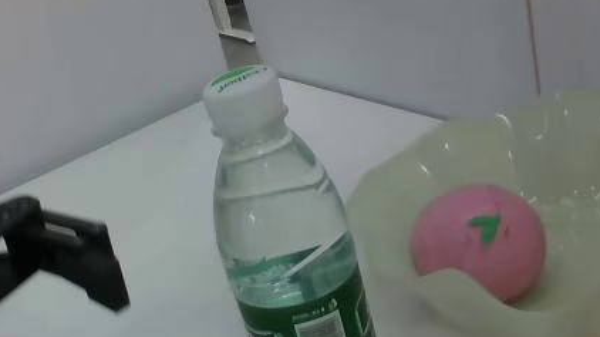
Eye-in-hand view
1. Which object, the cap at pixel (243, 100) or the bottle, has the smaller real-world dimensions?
cap
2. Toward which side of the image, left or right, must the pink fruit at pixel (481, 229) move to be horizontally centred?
left
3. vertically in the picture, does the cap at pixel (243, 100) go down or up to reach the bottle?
down
